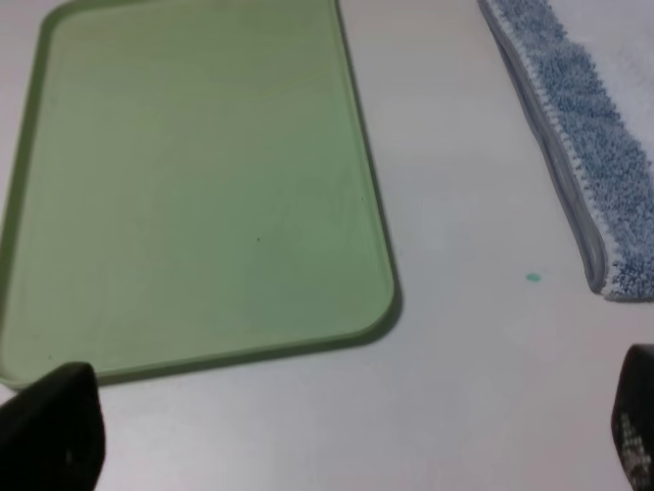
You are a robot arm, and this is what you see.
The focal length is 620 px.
Q1. From this vantage point, how far off is pixel <547, 429>? Report lengths in meters.
A1. 0.345m

Q2. Next, the distance between pixel <375, 429> and pixel <487, 332>. Report lengths in meters.
A2. 0.090m

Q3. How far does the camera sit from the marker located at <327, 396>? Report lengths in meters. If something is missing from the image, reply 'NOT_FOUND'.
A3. NOT_FOUND

Q4. Give the pixel coordinates of the tray. If something is missing from the image, reply 'NOT_FOUND'.
A4. <194, 184>

